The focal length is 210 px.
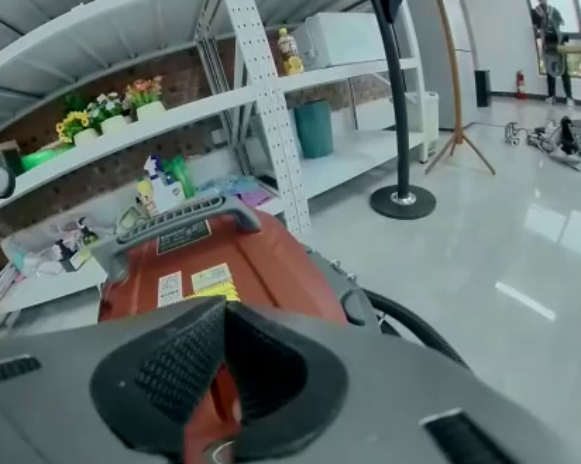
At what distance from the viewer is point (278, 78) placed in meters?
0.611

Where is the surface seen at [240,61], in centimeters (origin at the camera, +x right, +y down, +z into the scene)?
(-14.9, -61.2, 60.1)

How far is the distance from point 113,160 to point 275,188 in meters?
0.974

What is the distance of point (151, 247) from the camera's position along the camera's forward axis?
0.188m

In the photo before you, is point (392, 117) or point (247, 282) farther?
point (392, 117)

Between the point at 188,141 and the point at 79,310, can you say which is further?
the point at 188,141

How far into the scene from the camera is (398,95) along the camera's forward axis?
2.314 feet

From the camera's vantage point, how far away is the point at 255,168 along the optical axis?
1.270 metres

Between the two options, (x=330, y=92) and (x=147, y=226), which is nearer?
(x=147, y=226)

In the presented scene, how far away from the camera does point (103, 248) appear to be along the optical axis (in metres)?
0.292

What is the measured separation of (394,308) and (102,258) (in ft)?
2.032

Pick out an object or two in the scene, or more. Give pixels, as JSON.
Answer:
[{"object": "small round ring", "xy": [224, 453]}]

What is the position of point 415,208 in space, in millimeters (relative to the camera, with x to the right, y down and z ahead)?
(533, -86, 886)

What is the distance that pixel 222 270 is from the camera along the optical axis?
163mm

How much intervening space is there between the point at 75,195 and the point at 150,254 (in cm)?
133.1

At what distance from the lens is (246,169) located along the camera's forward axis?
4.125ft

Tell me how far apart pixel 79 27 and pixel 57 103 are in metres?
0.708

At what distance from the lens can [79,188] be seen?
0.847 metres
